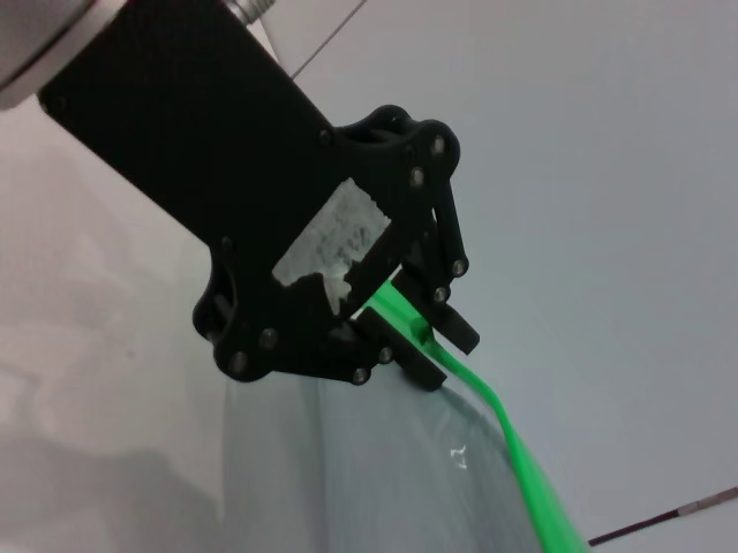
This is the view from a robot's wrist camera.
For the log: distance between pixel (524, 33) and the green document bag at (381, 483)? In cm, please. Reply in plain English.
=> The distance from pixel (524, 33) to the green document bag at (381, 483) is 29.9 centimetres.
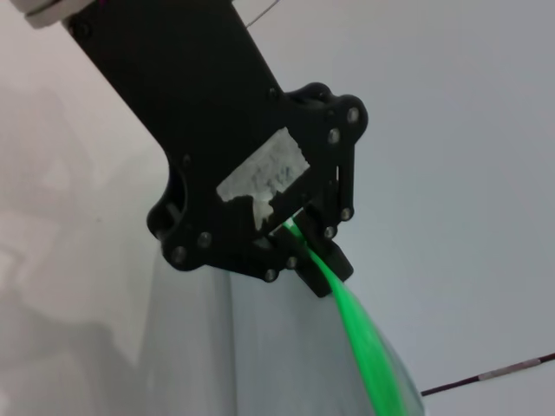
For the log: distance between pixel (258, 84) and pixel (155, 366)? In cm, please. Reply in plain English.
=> The distance from pixel (258, 84) to pixel (155, 366) is 23.4 centimetres.
